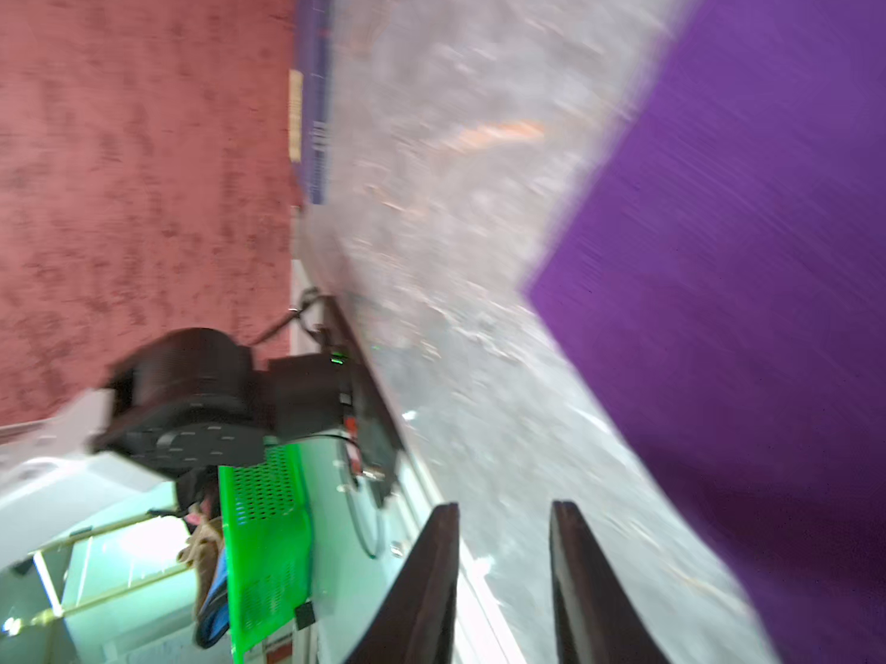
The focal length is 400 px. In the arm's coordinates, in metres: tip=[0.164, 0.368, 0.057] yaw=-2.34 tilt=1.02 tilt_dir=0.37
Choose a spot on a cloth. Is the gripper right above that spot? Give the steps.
Cloth: at (806, 291)
Going straight down, the gripper lands at: (634, 470)
Gap right in the image ≈ 0.040 m
Gap up in the image ≈ 0.053 m
Image right, in the arm's axes = (cos(yaw), sin(yaw)) = (cos(-2.34), sin(-2.34)) = (-0.696, -0.718)
Image up, in the arm's axes = (-sin(yaw), cos(yaw)) = (0.718, -0.696)
Move = gap right × image right + gap up × image up = 0.040 × (-0.696, -0.718) + 0.053 × (0.718, -0.696) = (0.010, -0.066) m
Target = tip + move = (0.164, 0.368) + (0.010, -0.066) = (0.174, 0.302) m
Distance to move = √(0.010² + (-0.066)²) = 0.067 m
Lined up (within 0.02 m)? 0.067 ≥ 0.02, so no
